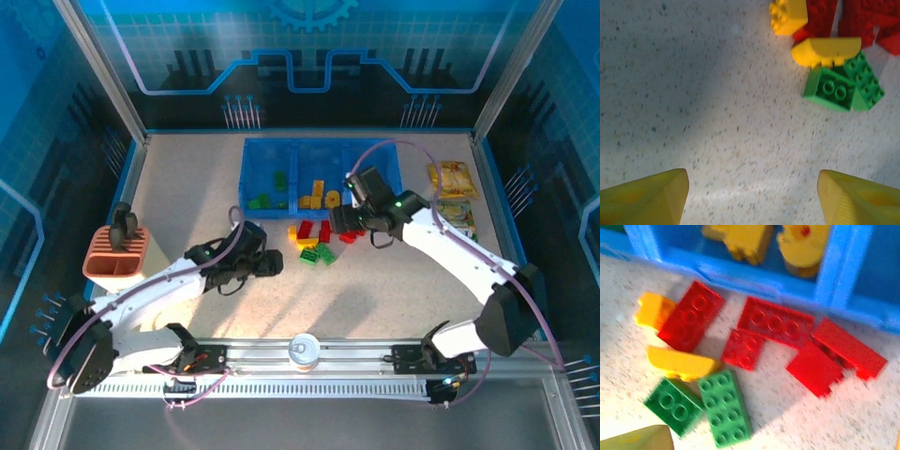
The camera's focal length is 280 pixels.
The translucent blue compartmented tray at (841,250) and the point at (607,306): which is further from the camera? the point at (607,306)
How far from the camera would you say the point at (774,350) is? 26.2cm
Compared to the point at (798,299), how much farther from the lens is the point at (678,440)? 6.0cm
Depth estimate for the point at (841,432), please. 24.0cm
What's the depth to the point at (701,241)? 28.0cm
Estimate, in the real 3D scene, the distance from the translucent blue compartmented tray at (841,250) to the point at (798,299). 5.4cm
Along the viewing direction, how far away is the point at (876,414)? 23.5cm
